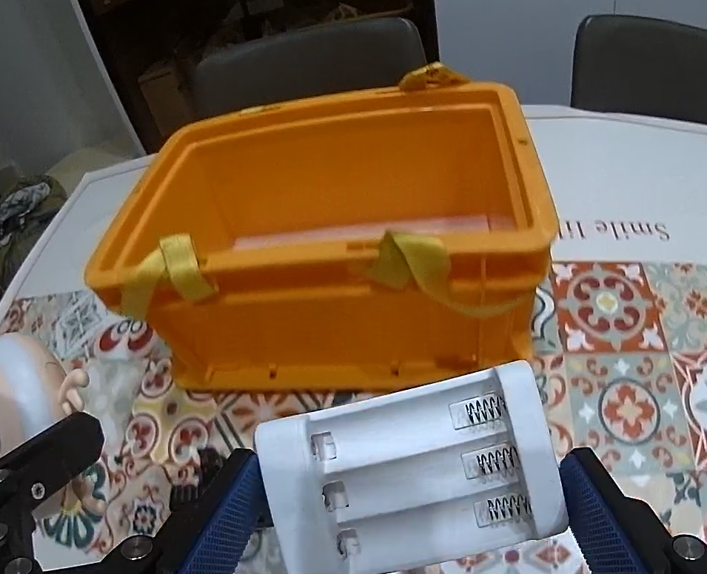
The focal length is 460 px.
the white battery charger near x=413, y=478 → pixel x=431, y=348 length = 0.20 m
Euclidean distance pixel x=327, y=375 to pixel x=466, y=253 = 0.16 m
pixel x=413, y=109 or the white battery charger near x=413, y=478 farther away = pixel x=413, y=109
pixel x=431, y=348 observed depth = 0.31 m
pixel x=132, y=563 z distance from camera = 0.07 m
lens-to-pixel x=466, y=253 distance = 0.21 m
